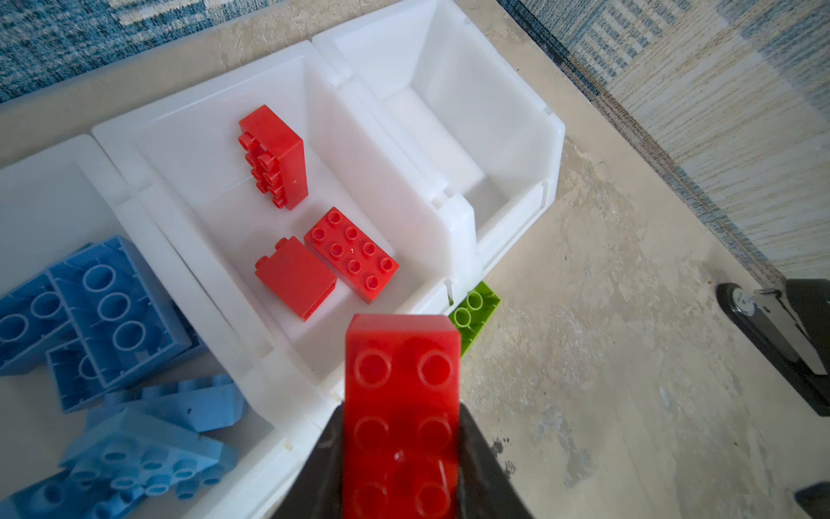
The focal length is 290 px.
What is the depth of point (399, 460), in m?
0.073
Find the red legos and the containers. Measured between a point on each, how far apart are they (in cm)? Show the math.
Red legos: at (350, 254), depth ≈ 20.5 cm
Containers: at (507, 134), depth ≈ 24.1 cm
Difference across the image ≈ 15.5 cm
Depth difference = 24.1 − 20.5 = 3.6 cm
Straight-line distance = √(difference across the image² + depth difference²) = √(15.5² + 3.6²) = 15.9 cm
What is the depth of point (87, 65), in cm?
23.9
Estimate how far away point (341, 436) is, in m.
0.075
